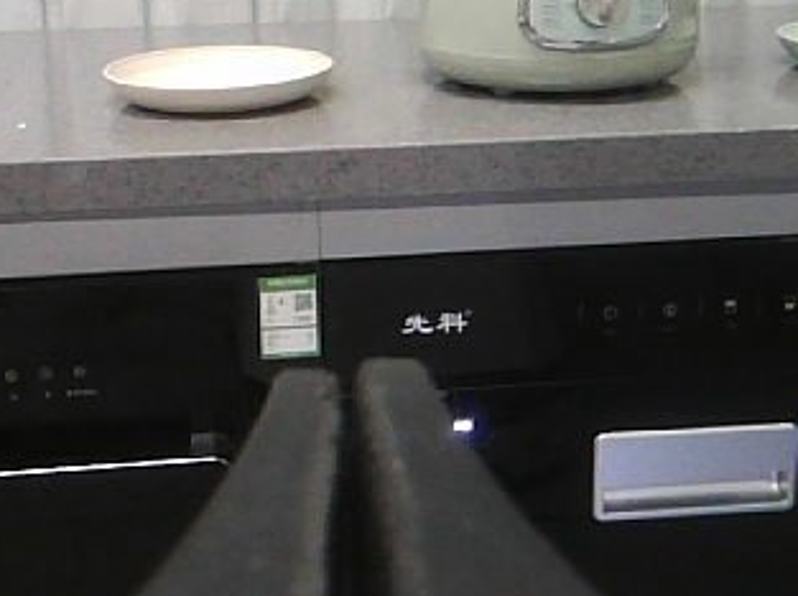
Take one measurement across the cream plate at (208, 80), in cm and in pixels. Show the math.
Actual size ≈ 17.0 cm
Edges: (108, 80), (319, 80)
Size in the image = 319 - 108 = 211 px
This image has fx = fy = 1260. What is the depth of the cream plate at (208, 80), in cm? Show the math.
Depth = focal length × actual size / size in the image = 1260 × 17.0 / 211 = 101.5 cm
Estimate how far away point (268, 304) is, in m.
0.926
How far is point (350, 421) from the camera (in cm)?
10.5
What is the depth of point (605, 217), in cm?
93.3
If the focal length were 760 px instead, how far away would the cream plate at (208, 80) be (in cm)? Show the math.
Depth = focal length × actual size / size in the image = 760 × 17.0 / 211 = 61.2 cm
